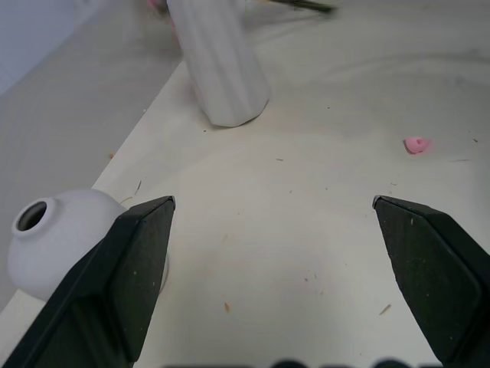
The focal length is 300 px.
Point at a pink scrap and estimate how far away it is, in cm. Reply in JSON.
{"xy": [415, 143], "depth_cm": 24.1}
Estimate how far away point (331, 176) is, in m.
0.246
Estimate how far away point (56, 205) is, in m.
0.170
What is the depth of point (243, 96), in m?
0.295
